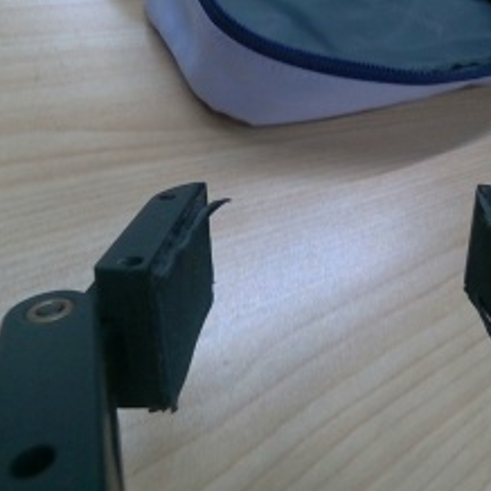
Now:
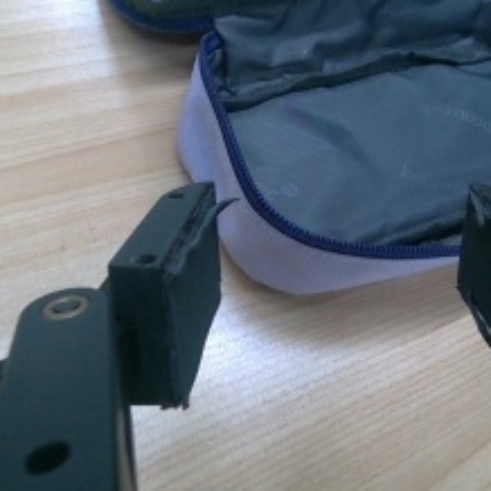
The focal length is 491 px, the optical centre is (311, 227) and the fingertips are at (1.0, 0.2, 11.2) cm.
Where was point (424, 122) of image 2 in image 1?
[374, 14]
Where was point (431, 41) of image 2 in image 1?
out of view
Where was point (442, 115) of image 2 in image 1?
[390, 12]
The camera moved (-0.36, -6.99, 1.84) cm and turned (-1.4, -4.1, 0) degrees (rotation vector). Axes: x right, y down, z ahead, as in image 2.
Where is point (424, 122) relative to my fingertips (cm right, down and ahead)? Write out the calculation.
In image 1: (374, 14)
Lens distortion: small
Without the rotation = (374, 14) rotated by (1.4, 4.1, 0) degrees = (411, -3)
Parallax in y = -3 - 122 = -125 px
Pixels from centre = -3 - 227 = -230 px
Depth = (focal length · move down - pixels from centre · move ahead) / parallax = (491 · (-6.99) - (-230) · 1.84) / (-125) = (-3432.09 - (-423.2)) / (-125) = -3008.89 / (-125) = 24.1 cm
Right of the camera = (x - centre x) · depth / focal length = (424 - 311) · 24.1 / 491 = 5.5 cm
Down from the camera = (y - centre y) · depth / focal length = (122 - 227) · 24.1 / 491 = -5.2 cm
Offset = (right, down, depth) - fingertips = (5.5, -5.2, 24.1) - (1.0, 0.2, 11.2) = (4.5, -5.4, 12.9) cm
Between the fingers? no
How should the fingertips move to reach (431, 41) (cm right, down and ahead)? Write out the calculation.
In image 1: out of view, so can't triangulate
Depth by eye ≈ 26.6 cm
Right of the camera ≈ 6.6 cm
Down from the camera ≈ -10.2 cm
Offset = (right, down, depth) - fingertips = (6.6, -10.2, 26.6) - (1.0, 0.2, 11.2) = (5.6, -10.4, 15.4) cm
Between the fingers? no
